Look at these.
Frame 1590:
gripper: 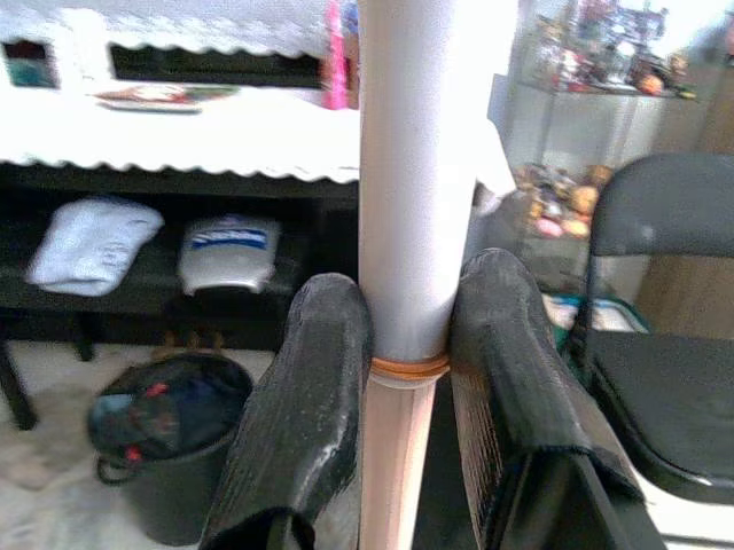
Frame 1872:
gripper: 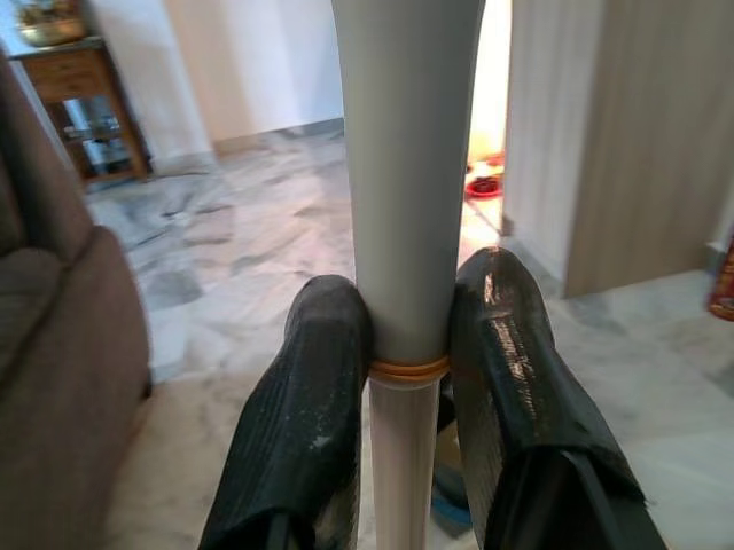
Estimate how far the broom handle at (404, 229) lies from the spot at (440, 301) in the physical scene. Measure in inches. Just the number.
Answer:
0.7
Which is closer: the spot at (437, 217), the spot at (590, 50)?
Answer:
spot at (437, 217)
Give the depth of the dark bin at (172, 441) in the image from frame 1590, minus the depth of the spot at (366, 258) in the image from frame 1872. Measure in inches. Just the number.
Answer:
28.8
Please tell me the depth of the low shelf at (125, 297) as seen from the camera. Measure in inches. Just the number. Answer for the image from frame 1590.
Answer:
35.9
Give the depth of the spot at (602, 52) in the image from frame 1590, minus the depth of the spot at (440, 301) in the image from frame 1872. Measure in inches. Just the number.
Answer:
42.7
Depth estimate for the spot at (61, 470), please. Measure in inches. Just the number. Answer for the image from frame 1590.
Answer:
41.3
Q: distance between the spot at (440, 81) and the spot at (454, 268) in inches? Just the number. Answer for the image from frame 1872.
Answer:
1.5
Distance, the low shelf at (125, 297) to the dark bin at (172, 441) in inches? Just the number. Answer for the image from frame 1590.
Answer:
11.6
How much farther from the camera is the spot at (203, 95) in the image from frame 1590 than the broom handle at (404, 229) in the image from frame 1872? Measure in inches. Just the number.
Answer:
33.6
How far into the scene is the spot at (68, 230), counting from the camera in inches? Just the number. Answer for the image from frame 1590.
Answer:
36.6
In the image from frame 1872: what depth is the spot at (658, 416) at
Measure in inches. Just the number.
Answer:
38.9
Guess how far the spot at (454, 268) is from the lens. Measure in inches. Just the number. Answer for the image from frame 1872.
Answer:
3.7
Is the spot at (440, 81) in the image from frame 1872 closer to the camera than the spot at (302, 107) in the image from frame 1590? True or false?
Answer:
true
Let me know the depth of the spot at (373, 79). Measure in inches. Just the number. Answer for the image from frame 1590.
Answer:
3.0
